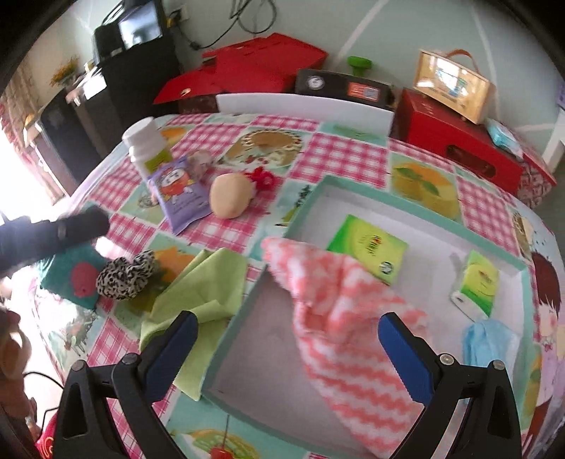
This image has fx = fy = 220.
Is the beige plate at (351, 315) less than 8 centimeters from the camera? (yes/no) I don't see a beige plate.
Is the gap between the camera and the teal-rimmed tray at (225, 338) smaller than 20 centimeters? (yes/no) yes
I'd like the distance from the camera to pixel (206, 225). (Unit: centimeters) Tell me briefly. Approximately 23.1 centimeters.
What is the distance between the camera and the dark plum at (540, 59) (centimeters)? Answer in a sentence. This photo doesn't show any dark plum.
